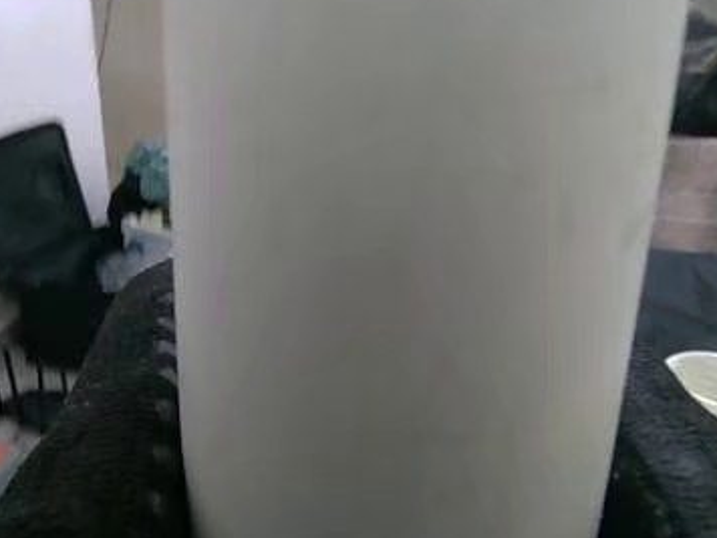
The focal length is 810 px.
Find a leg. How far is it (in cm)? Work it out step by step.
Pixel: (415, 250)
Edges: (178, 292), (639, 292)
Span in the image = 639 − 178 = 461 px
Actual span ≈ 3.3 cm
Distance = focal length × actual span ÷ span in the image = 810 × 3.3 ÷ 461 = 5.8 cm
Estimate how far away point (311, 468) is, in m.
0.055
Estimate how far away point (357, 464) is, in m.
0.054
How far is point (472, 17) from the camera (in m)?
0.053
